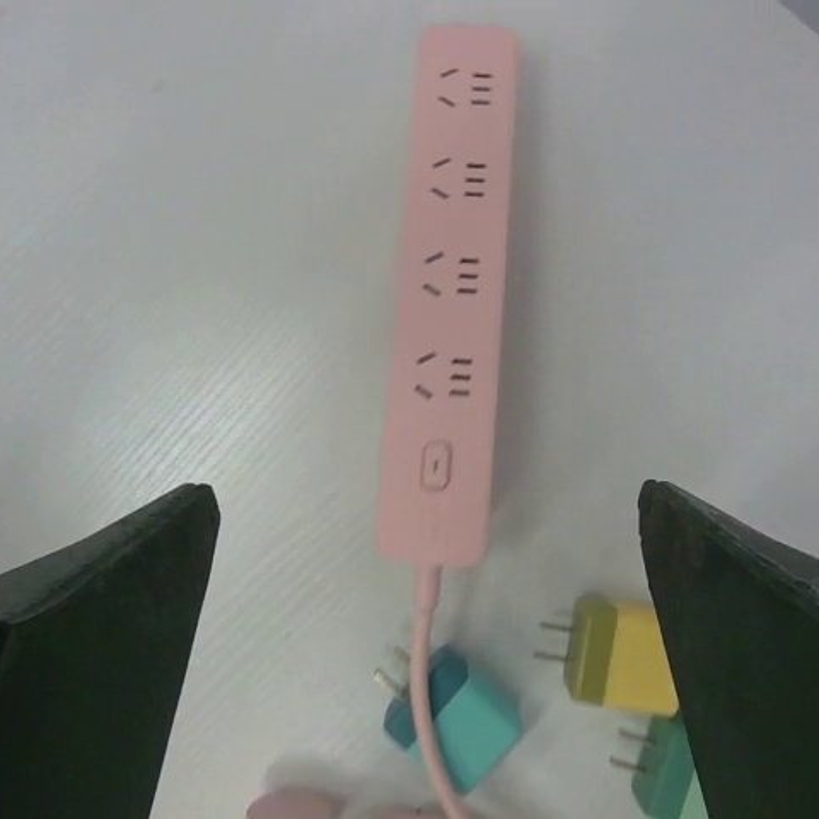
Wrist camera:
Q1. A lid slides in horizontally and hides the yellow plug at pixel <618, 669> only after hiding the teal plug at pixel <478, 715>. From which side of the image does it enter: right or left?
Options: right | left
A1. left

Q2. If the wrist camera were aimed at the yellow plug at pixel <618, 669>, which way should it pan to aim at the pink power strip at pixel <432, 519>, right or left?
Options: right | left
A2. left

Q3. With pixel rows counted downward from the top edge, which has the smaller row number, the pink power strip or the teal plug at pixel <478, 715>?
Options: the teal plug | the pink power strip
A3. the pink power strip

